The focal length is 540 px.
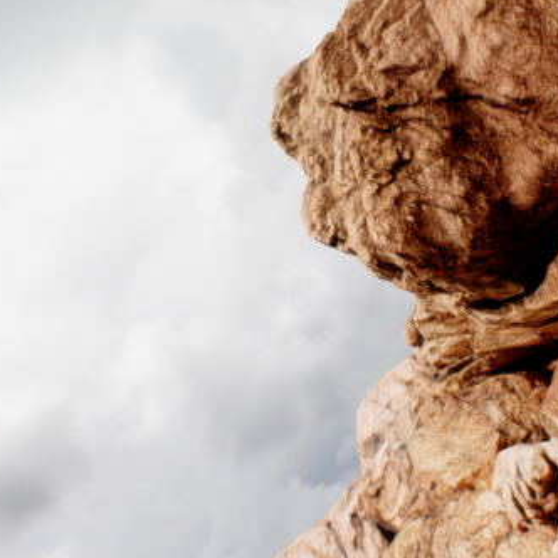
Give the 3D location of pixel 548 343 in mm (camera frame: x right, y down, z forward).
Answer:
(30612, 7145, 57749)

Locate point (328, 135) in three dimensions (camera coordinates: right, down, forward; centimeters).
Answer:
(260, -713, 2568)

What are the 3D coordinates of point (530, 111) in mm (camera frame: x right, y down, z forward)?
(8487, -5618, 16539)

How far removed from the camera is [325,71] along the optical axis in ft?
68.2

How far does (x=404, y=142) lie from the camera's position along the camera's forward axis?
1990 centimetres

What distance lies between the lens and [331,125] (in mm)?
25001

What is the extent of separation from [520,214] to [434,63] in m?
6.36

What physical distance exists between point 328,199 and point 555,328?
3333cm

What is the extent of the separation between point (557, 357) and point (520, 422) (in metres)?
9.07

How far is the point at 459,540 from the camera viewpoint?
6805 centimetres

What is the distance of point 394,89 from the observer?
19.2 meters

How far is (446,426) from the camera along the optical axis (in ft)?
235

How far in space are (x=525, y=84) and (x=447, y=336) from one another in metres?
47.9

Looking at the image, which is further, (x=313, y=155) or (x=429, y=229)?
(x=313, y=155)

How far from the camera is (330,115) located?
25.2m

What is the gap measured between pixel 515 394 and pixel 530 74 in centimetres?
5176

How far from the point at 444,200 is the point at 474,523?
61.3 metres

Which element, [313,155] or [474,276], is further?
[313,155]

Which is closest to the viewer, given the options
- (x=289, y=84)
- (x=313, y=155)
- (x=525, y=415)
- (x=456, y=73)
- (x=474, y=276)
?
(x=456, y=73)

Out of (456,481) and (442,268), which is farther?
(456,481)

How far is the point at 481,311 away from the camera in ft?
146

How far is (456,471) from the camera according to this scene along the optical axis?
232 ft

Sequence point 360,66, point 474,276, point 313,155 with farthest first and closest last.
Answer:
point 313,155
point 474,276
point 360,66
